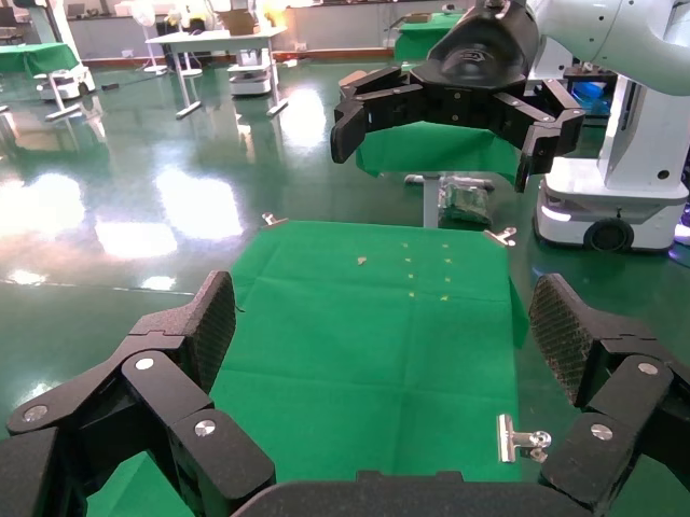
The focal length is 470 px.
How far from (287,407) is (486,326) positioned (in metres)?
0.354

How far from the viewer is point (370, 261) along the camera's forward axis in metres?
0.955

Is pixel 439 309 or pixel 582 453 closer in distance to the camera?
pixel 582 453

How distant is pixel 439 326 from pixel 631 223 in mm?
1272

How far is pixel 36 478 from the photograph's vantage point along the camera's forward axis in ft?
0.257

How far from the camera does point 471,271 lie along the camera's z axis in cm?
91.6

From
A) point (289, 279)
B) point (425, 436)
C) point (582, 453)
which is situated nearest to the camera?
point (582, 453)

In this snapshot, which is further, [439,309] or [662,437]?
[439,309]

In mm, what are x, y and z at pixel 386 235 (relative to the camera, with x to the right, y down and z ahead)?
(93, -51, 1038)

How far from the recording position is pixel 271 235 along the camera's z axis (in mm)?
1059

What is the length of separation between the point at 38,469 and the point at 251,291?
0.818m

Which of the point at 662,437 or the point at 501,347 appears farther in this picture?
the point at 501,347

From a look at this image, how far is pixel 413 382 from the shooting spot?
2.253ft

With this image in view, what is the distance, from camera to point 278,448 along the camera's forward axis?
61.1cm

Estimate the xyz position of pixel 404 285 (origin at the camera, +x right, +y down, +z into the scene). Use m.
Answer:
(0.113, 0.052, 0.882)

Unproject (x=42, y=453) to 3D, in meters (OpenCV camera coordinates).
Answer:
(-0.053, 0.035, 0.083)

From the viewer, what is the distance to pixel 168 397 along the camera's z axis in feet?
0.320

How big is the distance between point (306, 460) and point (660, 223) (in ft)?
5.350

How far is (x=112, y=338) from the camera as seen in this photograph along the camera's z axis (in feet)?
5.246

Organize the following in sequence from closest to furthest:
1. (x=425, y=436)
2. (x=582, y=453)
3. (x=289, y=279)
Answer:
(x=582, y=453)
(x=425, y=436)
(x=289, y=279)

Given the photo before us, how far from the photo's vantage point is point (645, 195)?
156.3 cm

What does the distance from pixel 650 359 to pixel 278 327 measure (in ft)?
2.379

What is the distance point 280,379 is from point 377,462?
19.8 cm
